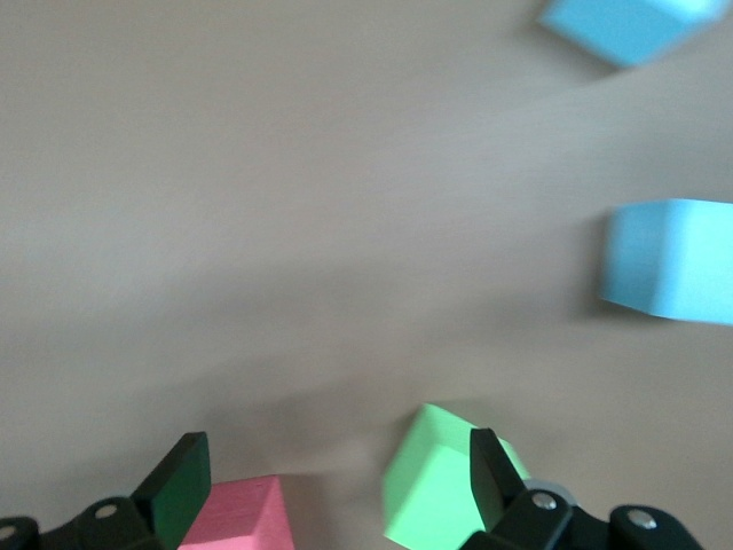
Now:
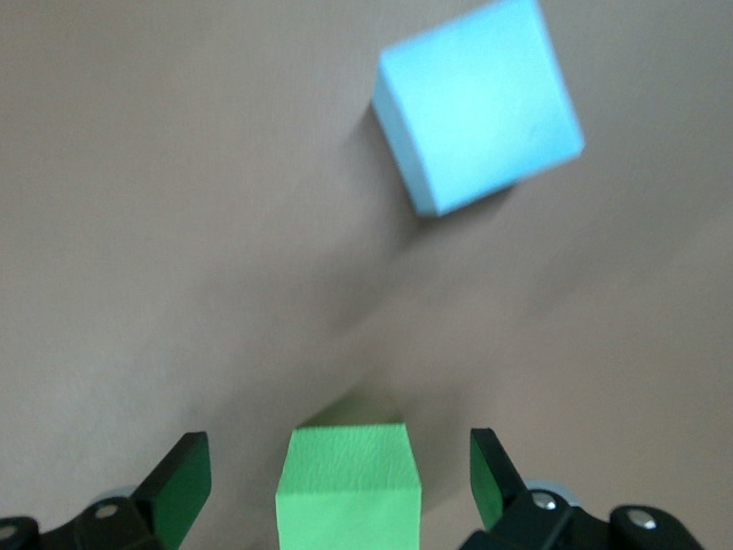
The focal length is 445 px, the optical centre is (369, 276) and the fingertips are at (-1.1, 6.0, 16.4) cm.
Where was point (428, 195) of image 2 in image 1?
[648, 299]
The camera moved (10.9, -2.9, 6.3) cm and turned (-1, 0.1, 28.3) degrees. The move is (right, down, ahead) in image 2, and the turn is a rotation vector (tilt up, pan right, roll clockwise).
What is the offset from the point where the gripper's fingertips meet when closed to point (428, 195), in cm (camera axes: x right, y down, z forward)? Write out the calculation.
In image 1: (648, 299)
Lens distortion: small
Without the rotation = (648, 299) rotated by (1, -0.1, -28.3) degrees = (623, 157)
Parallax in x = 623 - 428 = 195 px
Pixels from centre = 623 - 369 = 254 px
Depth = (focal length * move right - pixels from centre * move ahead) / parallax = (445 * 10.9 - 254 * 6.3) / 195 = (4850.5 - 1600.2) / 195 = 3250.3 / 195 = 16.7 cm
Right of the camera = (x - centre x) * depth / focal length = (428 - 369) * 16.7 / 445 = 2.2 cm
Down from the camera = (y - centre y) * depth / focal length = (195 - 276) * 16.7 / 445 = -3.0 cm
Offset = (right, down, depth) - fingertips = (2.2, -3.0, 16.7) - (-1.1, 6.0, 16.4) = (3.3, -9.0, 0.3) cm
Would the fingertips close on that exact spot? no
